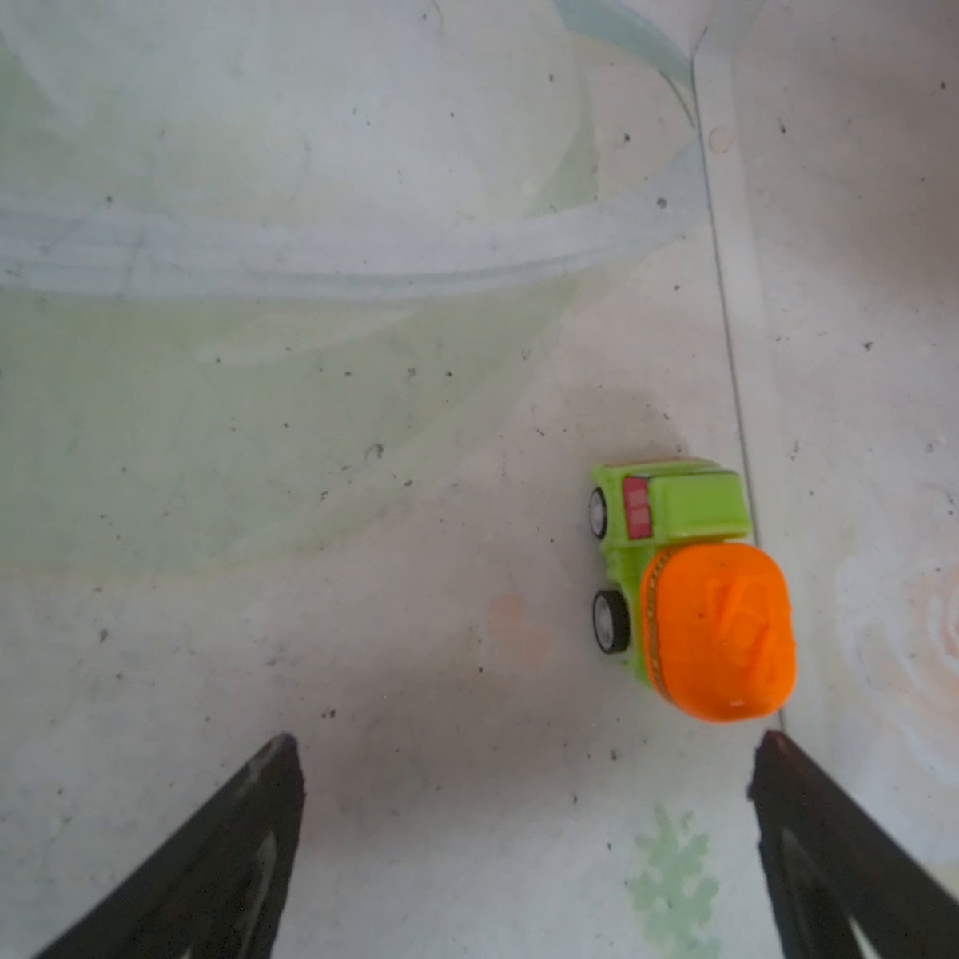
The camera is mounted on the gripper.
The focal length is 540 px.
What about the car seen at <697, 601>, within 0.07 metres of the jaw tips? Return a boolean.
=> true
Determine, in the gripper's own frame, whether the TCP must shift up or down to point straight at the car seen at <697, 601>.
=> up
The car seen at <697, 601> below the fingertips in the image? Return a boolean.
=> false
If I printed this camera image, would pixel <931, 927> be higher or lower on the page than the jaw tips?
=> lower
